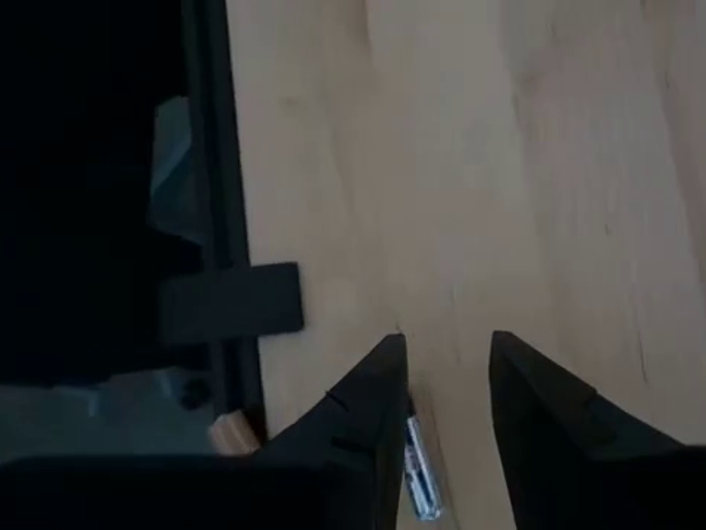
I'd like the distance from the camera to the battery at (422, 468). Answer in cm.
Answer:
15.4cm.
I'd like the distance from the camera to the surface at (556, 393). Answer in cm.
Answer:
7.0cm.
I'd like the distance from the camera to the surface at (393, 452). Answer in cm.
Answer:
7.6cm.
